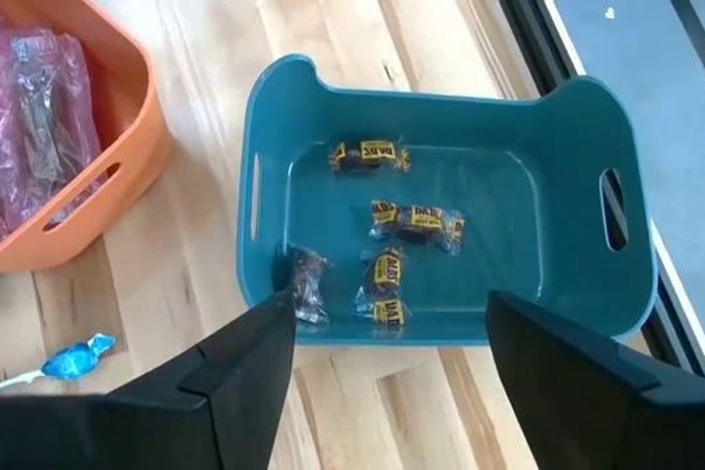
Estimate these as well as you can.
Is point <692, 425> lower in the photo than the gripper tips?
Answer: yes
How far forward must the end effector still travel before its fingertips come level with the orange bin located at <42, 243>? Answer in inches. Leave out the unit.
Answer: 3.7
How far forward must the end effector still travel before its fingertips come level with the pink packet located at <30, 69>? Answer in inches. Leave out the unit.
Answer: 6.4
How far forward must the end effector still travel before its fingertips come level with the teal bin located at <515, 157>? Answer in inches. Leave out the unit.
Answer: 7.9
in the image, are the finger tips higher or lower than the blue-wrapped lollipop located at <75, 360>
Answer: higher
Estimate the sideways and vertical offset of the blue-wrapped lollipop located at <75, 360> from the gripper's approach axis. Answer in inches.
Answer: left by 6.5, down by 3.5
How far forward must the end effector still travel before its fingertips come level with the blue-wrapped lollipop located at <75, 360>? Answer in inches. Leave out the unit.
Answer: 3.7
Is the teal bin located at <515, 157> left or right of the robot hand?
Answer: right
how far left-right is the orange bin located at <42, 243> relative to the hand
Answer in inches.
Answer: left by 6.5
